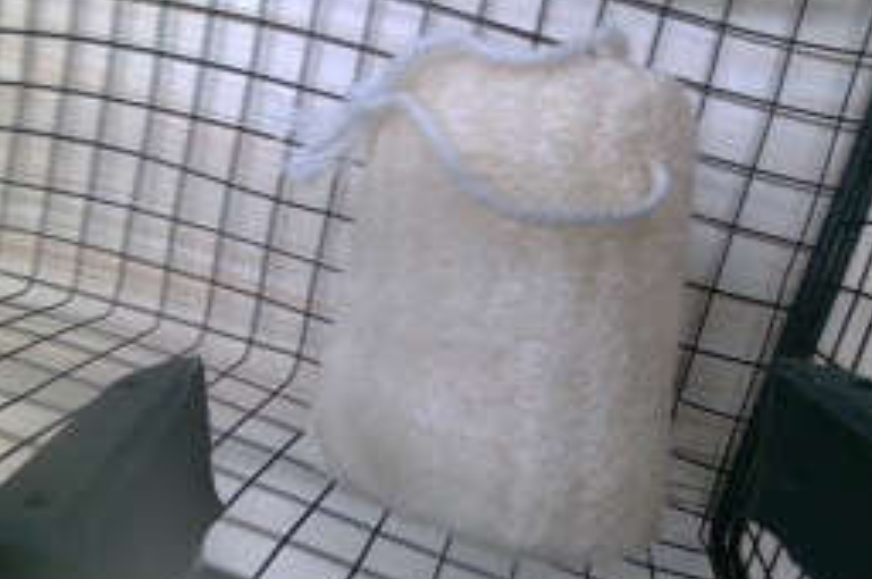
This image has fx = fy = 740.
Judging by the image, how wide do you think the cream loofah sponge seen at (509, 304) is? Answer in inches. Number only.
2.2
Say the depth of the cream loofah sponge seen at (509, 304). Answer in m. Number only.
0.108
